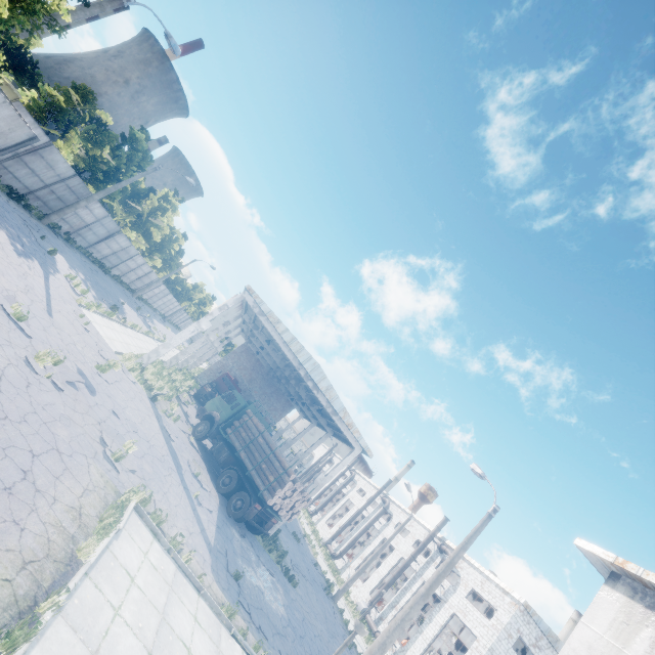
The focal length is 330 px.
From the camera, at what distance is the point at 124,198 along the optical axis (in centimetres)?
2997

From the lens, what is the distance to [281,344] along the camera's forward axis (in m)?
22.1

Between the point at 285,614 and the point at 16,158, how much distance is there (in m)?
27.2

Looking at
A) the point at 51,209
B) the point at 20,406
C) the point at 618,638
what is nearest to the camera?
the point at 618,638

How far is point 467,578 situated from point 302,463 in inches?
2104

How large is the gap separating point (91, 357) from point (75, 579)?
1034cm

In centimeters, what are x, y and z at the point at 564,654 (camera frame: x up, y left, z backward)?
(-632, -458, -633)

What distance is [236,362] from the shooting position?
1615 inches

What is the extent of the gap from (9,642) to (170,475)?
9180 mm

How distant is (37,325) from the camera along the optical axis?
11109 mm

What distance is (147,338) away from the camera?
29.8 meters

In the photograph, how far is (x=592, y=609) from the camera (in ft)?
21.8

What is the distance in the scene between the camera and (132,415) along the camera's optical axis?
13.5m

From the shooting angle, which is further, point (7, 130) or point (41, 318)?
point (41, 318)

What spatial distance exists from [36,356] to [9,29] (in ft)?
27.5

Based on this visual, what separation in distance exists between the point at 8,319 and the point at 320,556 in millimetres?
37219

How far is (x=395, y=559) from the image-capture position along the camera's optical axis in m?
36.6

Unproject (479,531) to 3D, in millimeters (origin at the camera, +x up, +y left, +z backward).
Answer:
(-7520, -5598, -12062)

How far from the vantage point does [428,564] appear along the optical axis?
33.4m

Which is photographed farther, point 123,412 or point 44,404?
point 123,412

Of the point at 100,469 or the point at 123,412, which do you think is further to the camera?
the point at 123,412

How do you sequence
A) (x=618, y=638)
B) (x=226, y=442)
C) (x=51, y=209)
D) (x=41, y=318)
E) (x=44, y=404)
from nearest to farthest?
(x=618, y=638) < (x=44, y=404) < (x=41, y=318) < (x=226, y=442) < (x=51, y=209)

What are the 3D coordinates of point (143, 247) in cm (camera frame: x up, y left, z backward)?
(1063, 2431, -4334)
